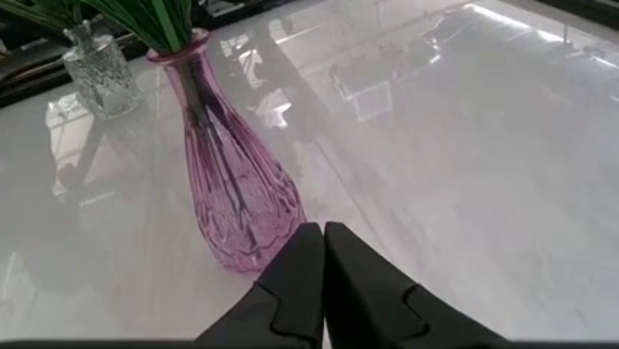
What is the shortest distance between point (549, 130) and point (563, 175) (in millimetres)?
50

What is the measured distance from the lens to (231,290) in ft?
0.96

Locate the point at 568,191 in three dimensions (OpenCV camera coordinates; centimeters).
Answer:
(15.4, 1.0, 29.0)

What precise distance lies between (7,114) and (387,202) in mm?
607

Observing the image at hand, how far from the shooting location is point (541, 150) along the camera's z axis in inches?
12.77

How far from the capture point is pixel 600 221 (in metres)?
0.27

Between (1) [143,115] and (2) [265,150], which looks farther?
(1) [143,115]

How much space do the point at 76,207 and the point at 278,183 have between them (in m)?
0.24

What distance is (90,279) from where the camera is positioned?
33.3cm

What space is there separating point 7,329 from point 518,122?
0.39 m

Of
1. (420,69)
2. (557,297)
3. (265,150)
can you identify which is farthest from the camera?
(420,69)

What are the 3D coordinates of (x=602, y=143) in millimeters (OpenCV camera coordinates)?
(189, -20, 316)

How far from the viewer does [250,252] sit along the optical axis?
0.928 feet

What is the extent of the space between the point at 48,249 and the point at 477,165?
34.1cm

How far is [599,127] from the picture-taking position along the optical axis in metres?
0.33

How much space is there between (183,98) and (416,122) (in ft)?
0.69

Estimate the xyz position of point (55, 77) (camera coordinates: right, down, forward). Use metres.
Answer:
(-0.388, -0.148, 0.689)

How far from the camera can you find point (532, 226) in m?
0.28

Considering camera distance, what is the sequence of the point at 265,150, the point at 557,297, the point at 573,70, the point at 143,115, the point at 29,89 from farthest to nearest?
1. the point at 29,89
2. the point at 143,115
3. the point at 573,70
4. the point at 265,150
5. the point at 557,297

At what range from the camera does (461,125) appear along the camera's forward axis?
0.37 m

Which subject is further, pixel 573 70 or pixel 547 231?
pixel 573 70

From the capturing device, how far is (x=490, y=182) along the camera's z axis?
313 millimetres

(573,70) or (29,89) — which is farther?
(29,89)
